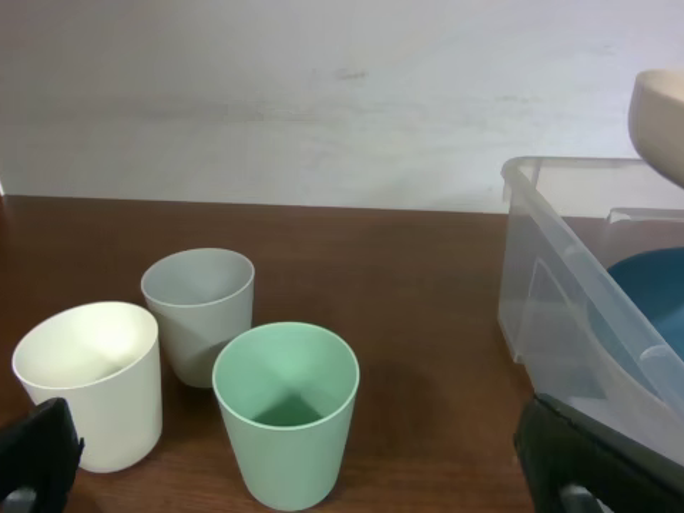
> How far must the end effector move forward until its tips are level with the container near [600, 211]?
27.6 cm
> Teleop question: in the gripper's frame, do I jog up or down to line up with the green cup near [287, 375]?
down
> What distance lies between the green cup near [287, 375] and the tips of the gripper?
19.7 cm
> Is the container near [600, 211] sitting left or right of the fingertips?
right
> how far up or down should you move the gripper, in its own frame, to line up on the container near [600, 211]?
down 5.6 cm
